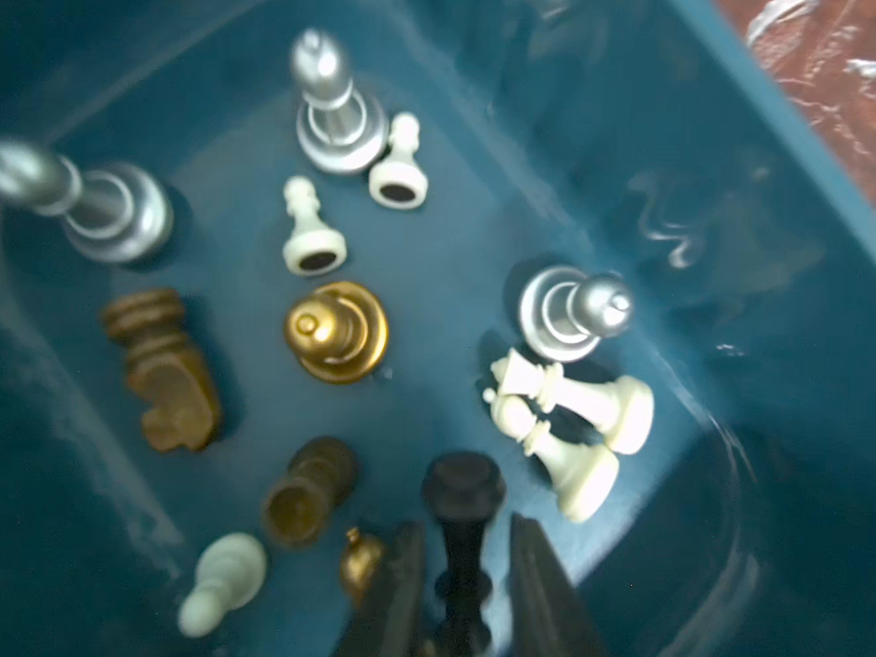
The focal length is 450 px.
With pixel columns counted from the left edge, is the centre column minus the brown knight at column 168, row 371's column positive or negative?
Positive
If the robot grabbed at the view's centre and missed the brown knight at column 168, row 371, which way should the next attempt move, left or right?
Left
